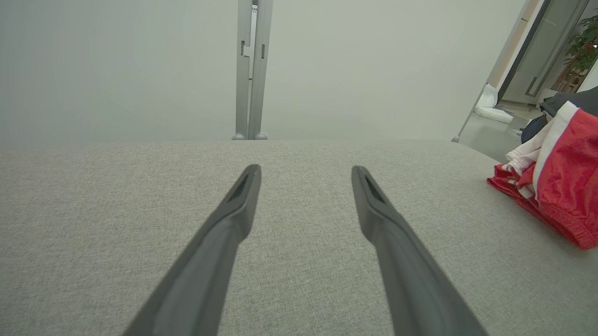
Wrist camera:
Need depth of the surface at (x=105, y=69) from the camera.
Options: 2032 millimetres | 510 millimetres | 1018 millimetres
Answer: 510 millimetres
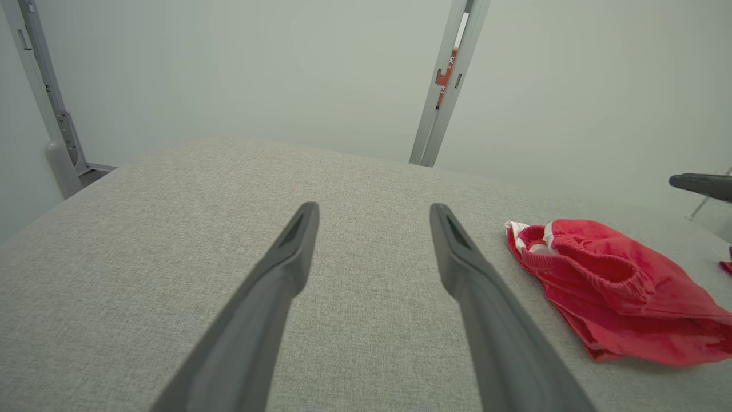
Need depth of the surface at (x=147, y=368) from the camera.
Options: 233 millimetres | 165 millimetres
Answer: 165 millimetres
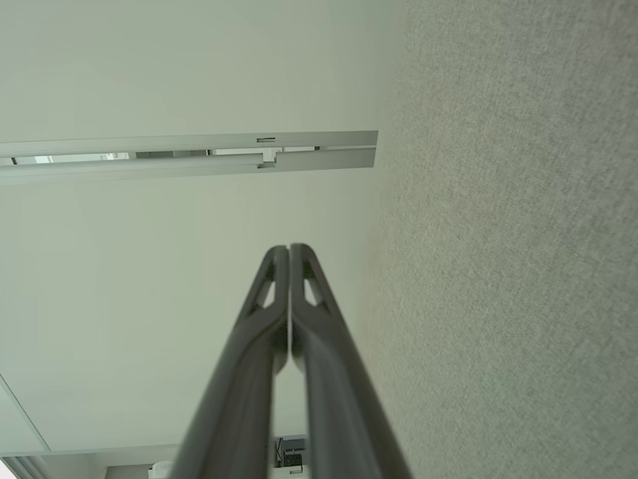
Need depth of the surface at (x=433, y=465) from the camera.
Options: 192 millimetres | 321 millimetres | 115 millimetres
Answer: 321 millimetres
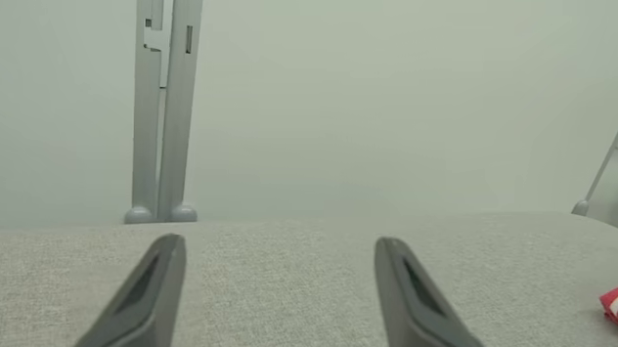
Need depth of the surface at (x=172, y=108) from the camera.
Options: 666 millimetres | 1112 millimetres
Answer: 666 millimetres
